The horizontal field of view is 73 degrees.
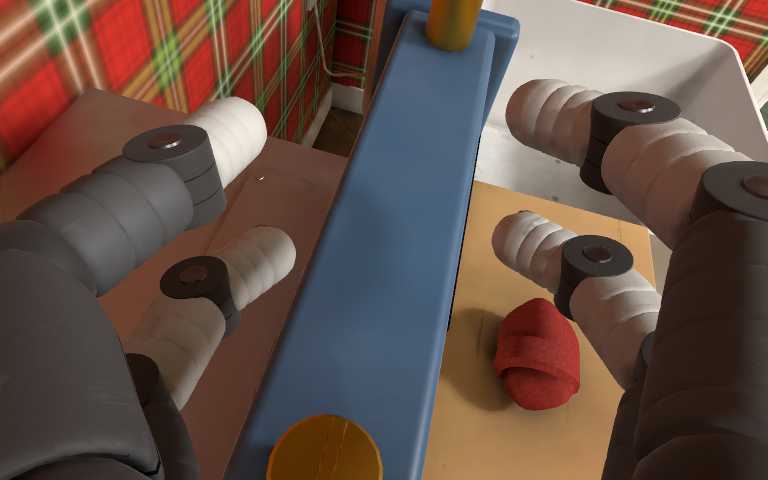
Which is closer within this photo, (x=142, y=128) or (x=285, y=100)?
(x=142, y=128)

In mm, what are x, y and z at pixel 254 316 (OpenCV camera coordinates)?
(-110, 65, 441)

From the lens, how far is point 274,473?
0.122 m

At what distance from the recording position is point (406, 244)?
214 mm

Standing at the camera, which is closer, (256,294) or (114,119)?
(256,294)

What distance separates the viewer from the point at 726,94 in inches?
37.06

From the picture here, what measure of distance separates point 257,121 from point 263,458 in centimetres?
10.1

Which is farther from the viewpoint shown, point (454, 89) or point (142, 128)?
point (142, 128)

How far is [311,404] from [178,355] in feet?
0.227

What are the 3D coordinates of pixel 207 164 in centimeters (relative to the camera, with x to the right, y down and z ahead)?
(-3.5, -1.5, 10.2)

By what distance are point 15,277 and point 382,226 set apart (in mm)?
158

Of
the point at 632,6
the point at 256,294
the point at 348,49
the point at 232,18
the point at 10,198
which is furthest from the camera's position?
the point at 348,49

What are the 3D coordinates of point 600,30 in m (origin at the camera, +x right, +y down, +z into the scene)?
(0.421, -0.407, 1.008)

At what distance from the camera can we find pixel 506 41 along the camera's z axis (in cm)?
33.4

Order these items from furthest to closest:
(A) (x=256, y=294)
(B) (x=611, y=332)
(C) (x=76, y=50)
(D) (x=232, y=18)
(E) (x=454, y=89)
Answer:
(D) (x=232, y=18) > (C) (x=76, y=50) > (E) (x=454, y=89) > (A) (x=256, y=294) > (B) (x=611, y=332)

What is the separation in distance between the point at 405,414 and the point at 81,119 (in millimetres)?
537

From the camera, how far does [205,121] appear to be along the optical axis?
0.109 m

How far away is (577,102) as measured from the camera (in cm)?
10.7

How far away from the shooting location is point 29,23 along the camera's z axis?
0.484 meters

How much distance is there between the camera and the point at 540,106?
0.370ft

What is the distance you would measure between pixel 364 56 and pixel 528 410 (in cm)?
169.8

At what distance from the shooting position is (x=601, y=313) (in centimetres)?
11.2

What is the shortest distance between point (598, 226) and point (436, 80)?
20.8cm
